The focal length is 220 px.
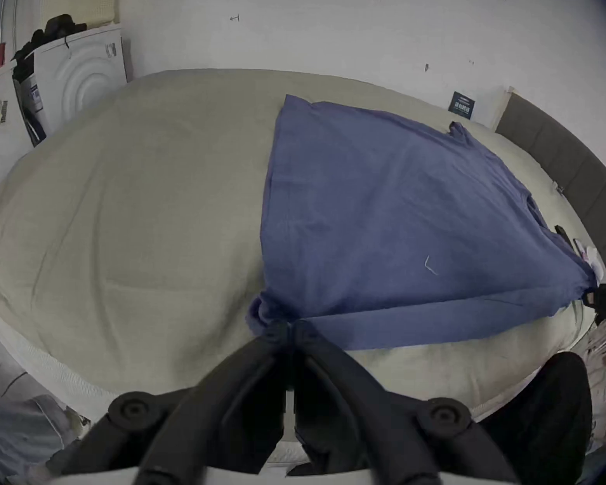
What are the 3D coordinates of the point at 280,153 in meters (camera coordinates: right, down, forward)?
(-0.030, -0.117, 0.275)

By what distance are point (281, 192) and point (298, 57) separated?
100.6cm

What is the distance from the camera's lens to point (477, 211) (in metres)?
0.27

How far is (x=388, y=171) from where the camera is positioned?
0.946 ft

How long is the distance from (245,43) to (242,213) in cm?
107.9

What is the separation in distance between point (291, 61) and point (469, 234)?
1072 millimetres

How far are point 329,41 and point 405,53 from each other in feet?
1.28

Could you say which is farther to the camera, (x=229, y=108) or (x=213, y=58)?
(x=213, y=58)

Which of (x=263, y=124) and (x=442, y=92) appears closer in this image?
(x=263, y=124)

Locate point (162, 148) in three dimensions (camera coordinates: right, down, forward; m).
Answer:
(-0.207, -0.137, 0.261)

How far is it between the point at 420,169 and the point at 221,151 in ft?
1.00

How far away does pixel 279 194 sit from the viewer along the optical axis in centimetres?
23.1

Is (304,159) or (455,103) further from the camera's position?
(455,103)

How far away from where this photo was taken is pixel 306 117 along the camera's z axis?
350 mm

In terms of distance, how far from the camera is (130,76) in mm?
756

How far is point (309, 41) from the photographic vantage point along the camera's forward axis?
0.74 m

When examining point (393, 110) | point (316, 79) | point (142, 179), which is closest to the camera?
point (142, 179)

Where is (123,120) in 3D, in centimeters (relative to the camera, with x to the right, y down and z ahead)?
(-39.3, -26.3, 32.4)

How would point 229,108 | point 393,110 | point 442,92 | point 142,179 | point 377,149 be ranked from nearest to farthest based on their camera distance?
point 142,179, point 377,149, point 229,108, point 393,110, point 442,92

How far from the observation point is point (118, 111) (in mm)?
366

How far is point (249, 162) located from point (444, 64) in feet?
4.18

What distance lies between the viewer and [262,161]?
0.26 metres

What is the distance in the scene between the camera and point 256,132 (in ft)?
1.01
